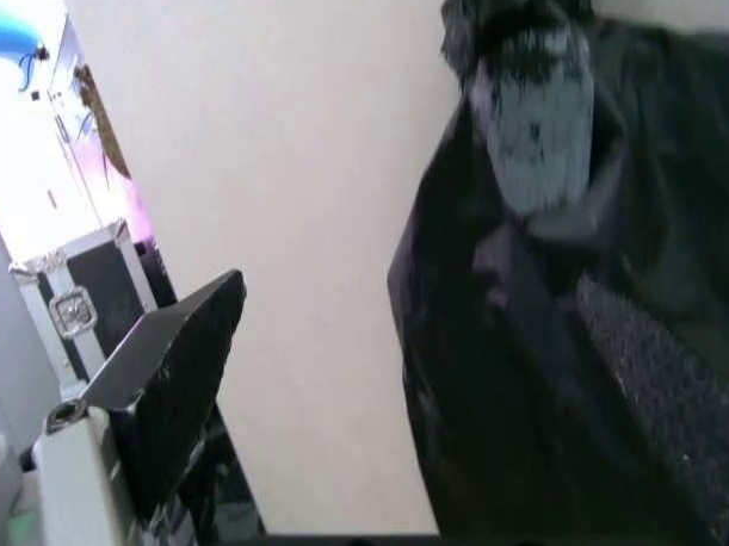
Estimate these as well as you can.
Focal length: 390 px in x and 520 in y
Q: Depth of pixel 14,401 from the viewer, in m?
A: About 1.199 m.
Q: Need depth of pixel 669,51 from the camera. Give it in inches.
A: About 5.7 in.
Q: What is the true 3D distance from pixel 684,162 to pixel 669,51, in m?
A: About 0.032 m.
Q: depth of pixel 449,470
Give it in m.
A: About 0.287 m.
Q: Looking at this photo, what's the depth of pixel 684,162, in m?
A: About 0.143 m.
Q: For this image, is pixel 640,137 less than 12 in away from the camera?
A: Yes.
